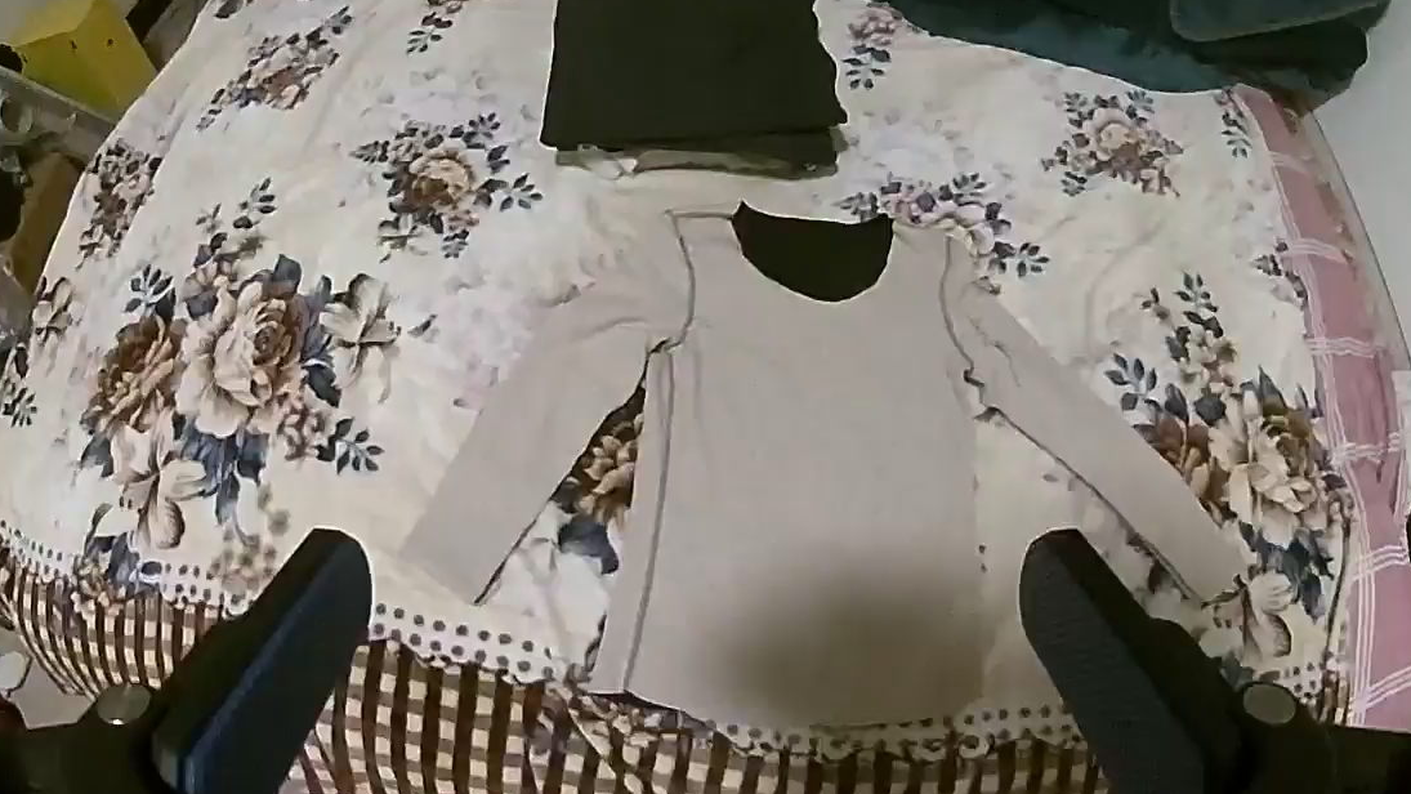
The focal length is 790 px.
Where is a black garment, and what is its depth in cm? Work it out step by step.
Pixel: (674, 54)
Opposite edges: (552, 48), (834, 68)
Size in the image = √((834 − 552)² + (68 − 48)²) = 283 px
Real size ≈ 30.6 cm
Distance from the camera = focal length × real size / size in the image = 790 × 30.6 / 283 = 85.4 cm
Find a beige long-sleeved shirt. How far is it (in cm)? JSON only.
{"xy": [796, 578], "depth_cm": 63.6}
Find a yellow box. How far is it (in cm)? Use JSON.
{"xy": [80, 48], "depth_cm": 131.9}
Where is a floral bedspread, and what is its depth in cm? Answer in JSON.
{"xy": [331, 223], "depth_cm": 82.9}
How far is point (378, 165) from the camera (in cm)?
87.4
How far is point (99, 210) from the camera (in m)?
0.861
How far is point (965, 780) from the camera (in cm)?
53.2
